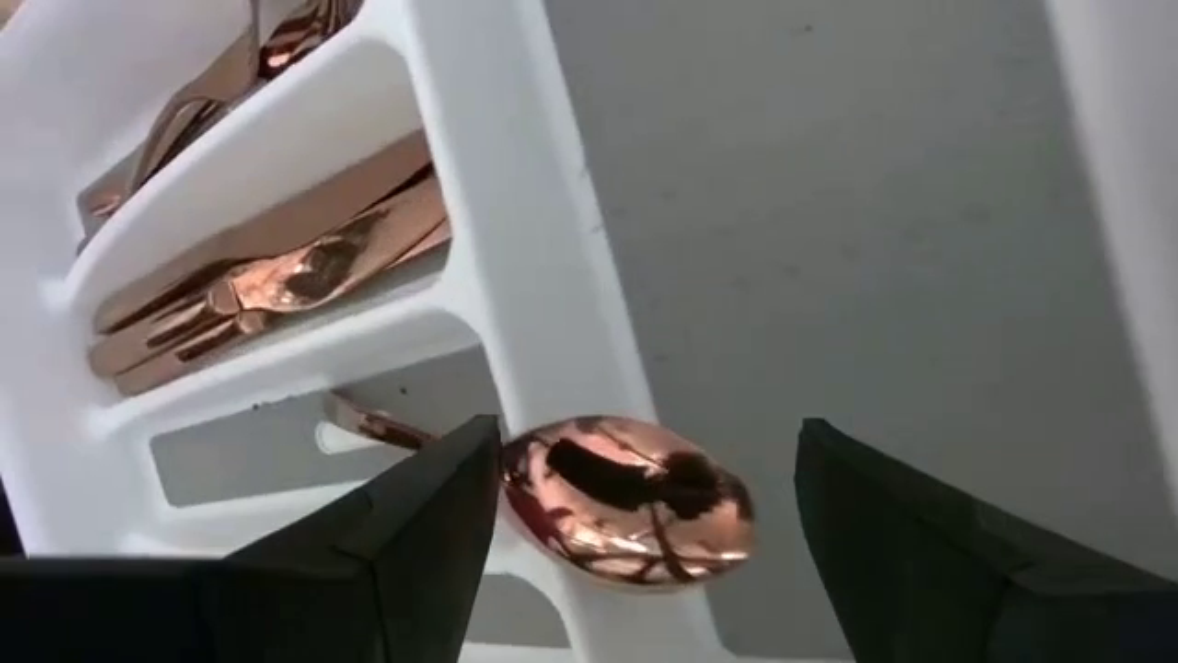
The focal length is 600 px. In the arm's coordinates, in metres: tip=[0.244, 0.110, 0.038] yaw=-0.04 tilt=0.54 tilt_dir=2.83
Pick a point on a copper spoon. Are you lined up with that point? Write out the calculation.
Copper spoon: at (626, 498)
Spot straight below the gripper: (664, 422)
Offset right in the picture ~ -0.003 m
Offset up in the picture ~ -0.012 m
Picture right, in the arm's axes = (cos(yaw), sin(yaw)) = (cos(-0.04), sin(-0.04)) = (0.999, -0.040)
Picture up, in the arm's axes = (-sin(yaw), cos(yaw)) = (0.040, 0.999)
Move = offset right * picture right + offset up * picture up = -0.003 * (0.999, -0.040) + (-0.012) * (0.040, 0.999) = (-0.003, -0.012) m
Goal = tip + move = (0.244, 0.110) + (-0.003, -0.012) = (0.241, 0.098) m
Distance to move = sqrt((-0.003)**2 + (-0.012)**2) = 0.012 m
Lined up (within 0.02 m)? 0.012 < 0.02, so yes
